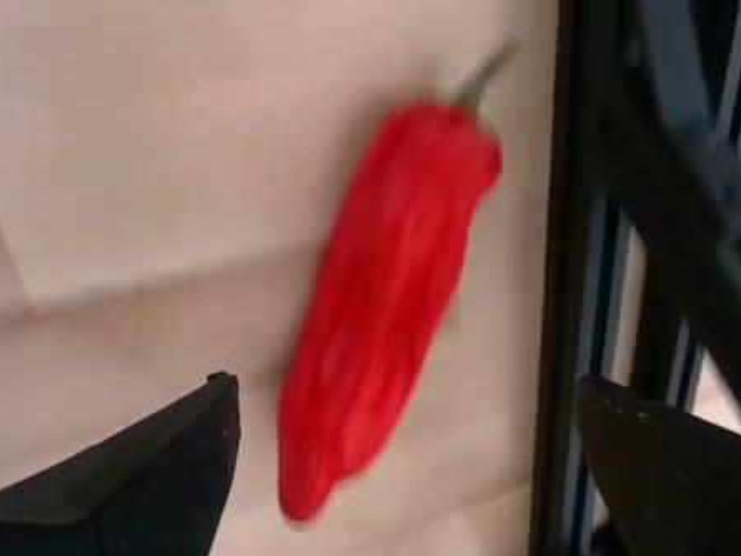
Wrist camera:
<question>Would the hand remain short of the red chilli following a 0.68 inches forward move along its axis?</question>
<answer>yes</answer>
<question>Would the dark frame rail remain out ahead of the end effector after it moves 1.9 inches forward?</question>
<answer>yes</answer>
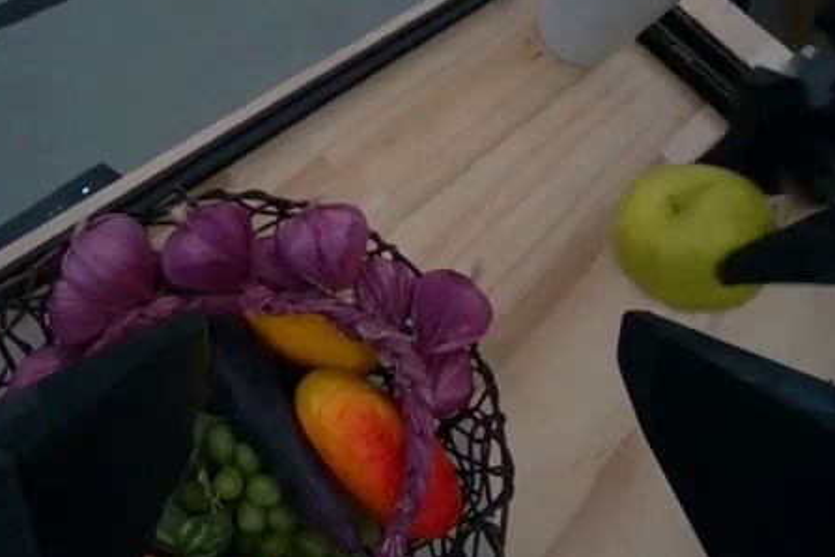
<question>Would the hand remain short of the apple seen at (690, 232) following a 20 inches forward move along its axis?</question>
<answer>no</answer>
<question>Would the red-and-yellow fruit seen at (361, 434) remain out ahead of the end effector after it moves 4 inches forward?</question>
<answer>yes</answer>
